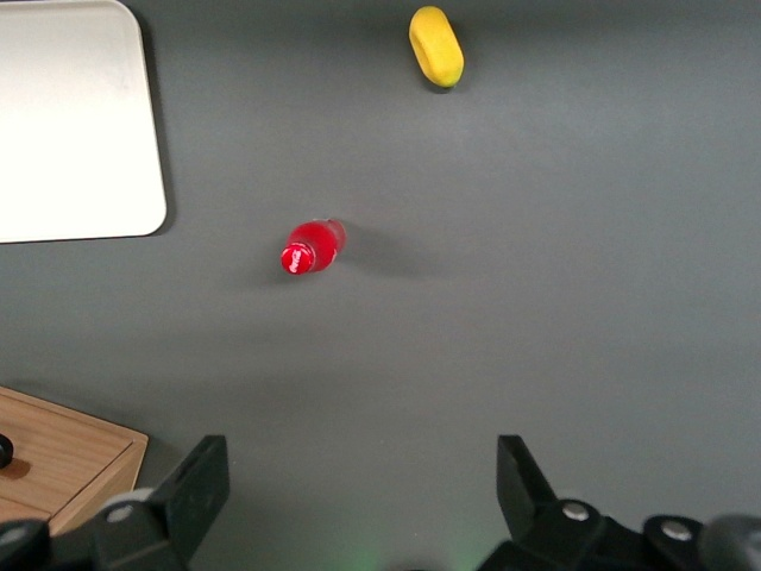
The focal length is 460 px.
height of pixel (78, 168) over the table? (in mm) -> 0 mm
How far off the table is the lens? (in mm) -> 584 mm
